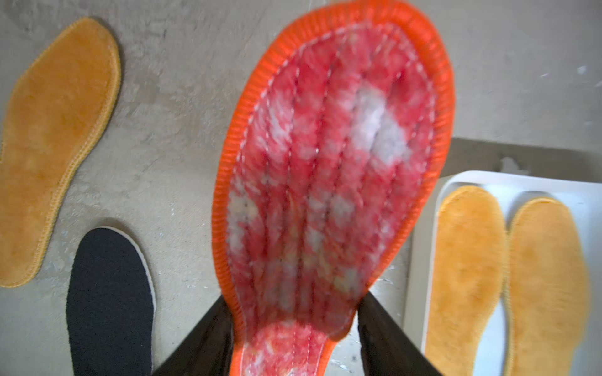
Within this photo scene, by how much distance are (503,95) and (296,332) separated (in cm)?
26.3

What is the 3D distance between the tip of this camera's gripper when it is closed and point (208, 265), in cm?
13.4

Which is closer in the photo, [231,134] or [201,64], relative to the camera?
[231,134]

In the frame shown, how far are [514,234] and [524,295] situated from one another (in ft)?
0.17

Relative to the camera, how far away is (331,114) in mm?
61

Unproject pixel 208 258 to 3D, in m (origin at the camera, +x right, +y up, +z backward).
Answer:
(-0.085, -0.065, -0.198)

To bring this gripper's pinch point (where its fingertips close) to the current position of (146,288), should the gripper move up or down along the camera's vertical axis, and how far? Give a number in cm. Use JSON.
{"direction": "down", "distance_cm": 3.8}

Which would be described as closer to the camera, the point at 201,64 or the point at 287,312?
the point at 287,312

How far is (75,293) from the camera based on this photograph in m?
0.19

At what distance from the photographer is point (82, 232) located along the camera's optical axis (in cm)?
19.6

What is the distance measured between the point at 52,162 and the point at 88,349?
16.1 centimetres

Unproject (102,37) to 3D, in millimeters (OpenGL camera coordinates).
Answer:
(-171, 120, -183)

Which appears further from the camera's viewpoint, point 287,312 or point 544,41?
point 544,41

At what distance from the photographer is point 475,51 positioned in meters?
0.20

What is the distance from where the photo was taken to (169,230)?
197 mm

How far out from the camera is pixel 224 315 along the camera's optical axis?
81 mm

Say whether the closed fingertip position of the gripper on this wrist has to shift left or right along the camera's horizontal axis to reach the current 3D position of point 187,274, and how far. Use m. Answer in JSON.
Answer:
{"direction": "left", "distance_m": 0.104}

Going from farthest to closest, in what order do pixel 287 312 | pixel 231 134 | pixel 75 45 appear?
pixel 75 45 > pixel 287 312 > pixel 231 134

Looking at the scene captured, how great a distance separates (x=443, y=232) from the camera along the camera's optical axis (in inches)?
7.43

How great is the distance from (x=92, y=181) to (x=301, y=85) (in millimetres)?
235

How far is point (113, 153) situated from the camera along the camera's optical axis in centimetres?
19.4

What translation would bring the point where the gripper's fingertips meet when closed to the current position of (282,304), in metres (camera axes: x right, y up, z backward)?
(-0.008, -0.002, -0.002)

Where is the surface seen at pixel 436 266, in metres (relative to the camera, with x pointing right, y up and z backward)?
(0.123, -0.068, -0.187)

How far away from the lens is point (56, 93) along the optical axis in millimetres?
184

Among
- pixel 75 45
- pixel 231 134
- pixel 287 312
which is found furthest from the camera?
pixel 75 45

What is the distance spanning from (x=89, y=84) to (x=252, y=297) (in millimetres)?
228

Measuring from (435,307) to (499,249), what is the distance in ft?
0.25
